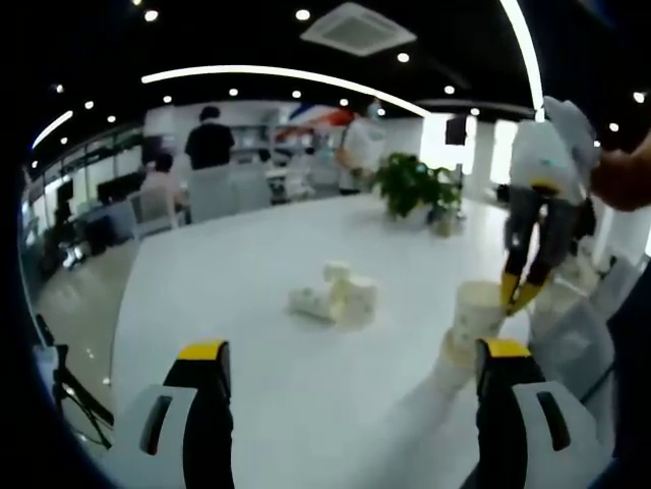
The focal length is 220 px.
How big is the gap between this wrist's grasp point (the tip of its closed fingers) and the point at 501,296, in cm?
17.3

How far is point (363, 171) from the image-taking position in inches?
63.71

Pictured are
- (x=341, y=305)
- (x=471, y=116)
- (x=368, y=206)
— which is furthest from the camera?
(x=471, y=116)

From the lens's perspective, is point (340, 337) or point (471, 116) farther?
point (471, 116)

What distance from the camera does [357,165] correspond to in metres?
1.602

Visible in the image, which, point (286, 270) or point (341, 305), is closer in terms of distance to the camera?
point (341, 305)

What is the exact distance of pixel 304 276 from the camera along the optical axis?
20.50 inches

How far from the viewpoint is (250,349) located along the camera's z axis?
0.305m

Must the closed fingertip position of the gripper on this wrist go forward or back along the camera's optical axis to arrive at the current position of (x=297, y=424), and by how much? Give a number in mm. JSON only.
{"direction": "forward", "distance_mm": 78}

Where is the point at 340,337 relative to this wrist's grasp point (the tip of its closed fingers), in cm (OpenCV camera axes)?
(-0.9, 9.9, 22.7)

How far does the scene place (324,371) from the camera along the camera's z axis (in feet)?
0.937

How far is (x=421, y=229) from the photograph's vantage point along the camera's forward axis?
88.3 cm

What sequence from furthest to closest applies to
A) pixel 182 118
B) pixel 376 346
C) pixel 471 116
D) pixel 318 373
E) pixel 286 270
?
1. pixel 471 116
2. pixel 182 118
3. pixel 286 270
4. pixel 376 346
5. pixel 318 373

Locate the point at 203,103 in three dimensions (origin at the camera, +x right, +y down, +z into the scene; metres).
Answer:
(-3.015, -3.094, 3.009)

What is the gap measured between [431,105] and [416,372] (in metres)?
5.990

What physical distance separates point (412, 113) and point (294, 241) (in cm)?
643.4

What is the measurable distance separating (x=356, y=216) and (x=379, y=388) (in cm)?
82.4

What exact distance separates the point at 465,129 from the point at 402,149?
4.769 metres

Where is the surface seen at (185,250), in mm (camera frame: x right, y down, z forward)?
(-563, -1, 603)

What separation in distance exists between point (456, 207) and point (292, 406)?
88.5 centimetres

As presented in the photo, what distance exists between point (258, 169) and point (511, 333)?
49.48 inches

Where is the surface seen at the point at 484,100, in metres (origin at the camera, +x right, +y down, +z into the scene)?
(2.815, -3.064, 2.947)

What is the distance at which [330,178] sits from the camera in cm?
276.5

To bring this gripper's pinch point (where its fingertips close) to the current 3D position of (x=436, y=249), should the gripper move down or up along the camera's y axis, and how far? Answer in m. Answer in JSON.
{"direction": "up", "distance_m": 0.055}

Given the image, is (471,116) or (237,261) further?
(471,116)

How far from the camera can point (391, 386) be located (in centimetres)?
26.3

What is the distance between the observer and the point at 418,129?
208.49 inches
